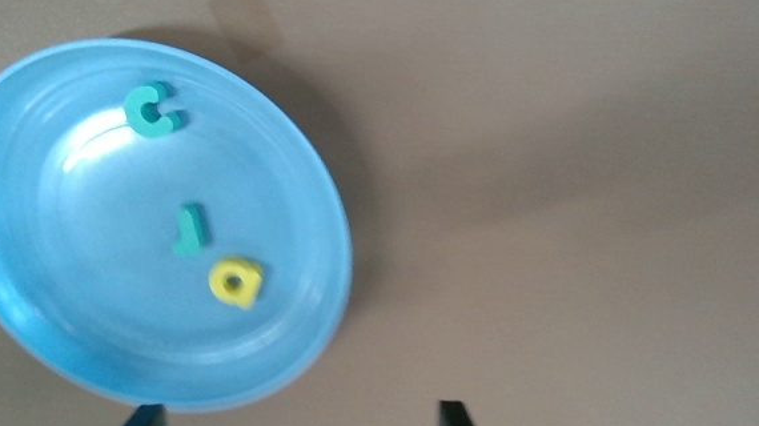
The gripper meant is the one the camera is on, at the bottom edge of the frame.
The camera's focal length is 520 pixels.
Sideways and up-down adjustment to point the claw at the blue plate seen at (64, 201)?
13.1 centimetres left and 6.5 centimetres up.
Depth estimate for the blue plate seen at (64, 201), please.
About 26.5 centimetres.
